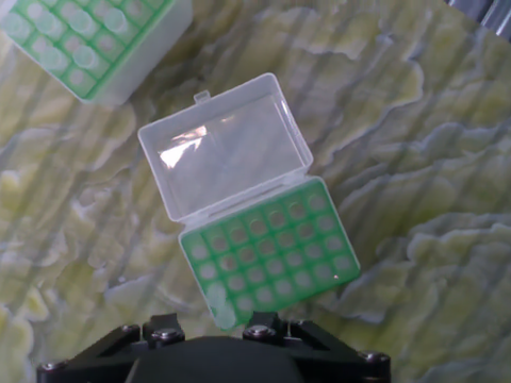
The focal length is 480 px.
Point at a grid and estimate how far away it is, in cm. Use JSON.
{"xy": [269, 255], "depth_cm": 38.0}
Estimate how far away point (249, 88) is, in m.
0.412
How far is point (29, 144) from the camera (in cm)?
50.2
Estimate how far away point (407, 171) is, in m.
0.506
